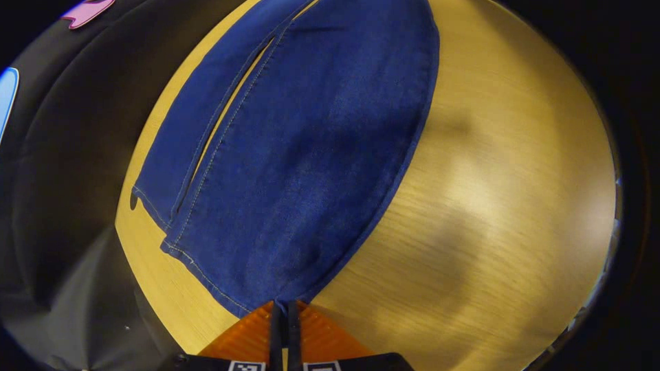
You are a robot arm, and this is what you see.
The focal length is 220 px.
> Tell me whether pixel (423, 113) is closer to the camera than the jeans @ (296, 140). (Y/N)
Y
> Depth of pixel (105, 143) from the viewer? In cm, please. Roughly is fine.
28 cm
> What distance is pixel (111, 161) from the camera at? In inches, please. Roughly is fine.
12 in
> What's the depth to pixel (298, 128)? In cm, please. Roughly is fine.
16 cm
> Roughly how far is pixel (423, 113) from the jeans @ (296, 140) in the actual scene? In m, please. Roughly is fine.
0.09 m
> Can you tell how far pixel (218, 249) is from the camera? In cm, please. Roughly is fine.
16 cm
